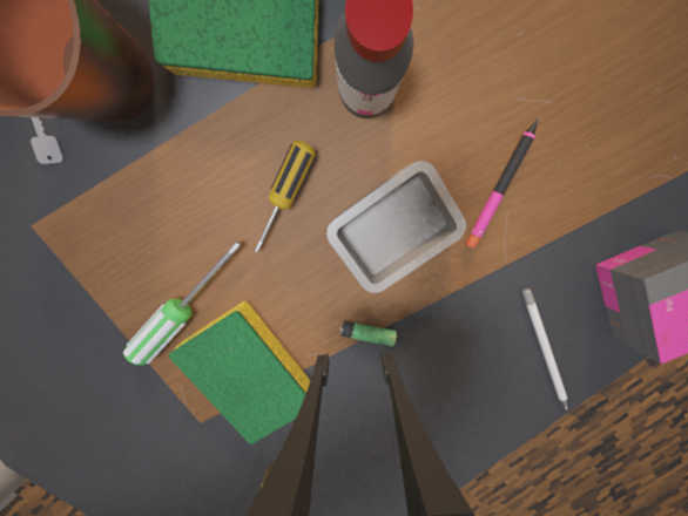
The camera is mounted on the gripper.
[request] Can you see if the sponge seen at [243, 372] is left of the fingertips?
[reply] yes
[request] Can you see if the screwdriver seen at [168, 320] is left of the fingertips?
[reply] yes
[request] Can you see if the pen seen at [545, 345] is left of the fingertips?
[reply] no
